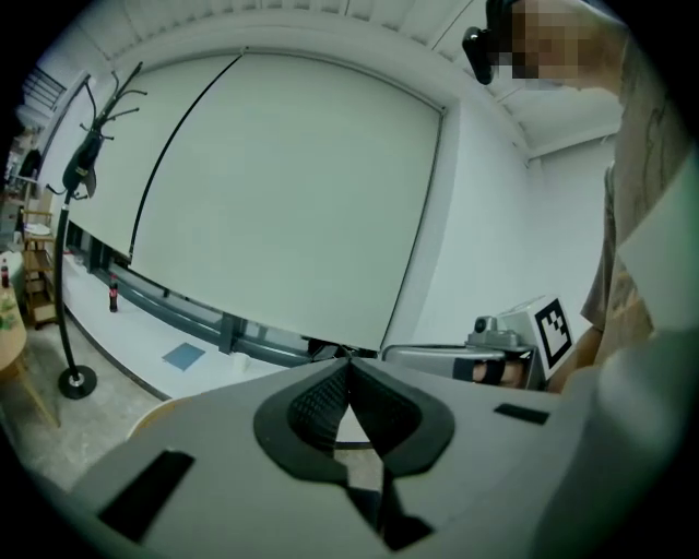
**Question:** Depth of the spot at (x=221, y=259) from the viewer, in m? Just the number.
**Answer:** 0.722

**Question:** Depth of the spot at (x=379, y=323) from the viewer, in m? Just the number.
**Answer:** 0.935

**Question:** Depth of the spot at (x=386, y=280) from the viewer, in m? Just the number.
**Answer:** 0.919

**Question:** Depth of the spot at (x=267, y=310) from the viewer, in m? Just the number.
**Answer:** 0.793

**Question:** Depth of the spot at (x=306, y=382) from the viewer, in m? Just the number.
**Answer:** 0.075

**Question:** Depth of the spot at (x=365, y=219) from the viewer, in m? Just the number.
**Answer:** 0.858

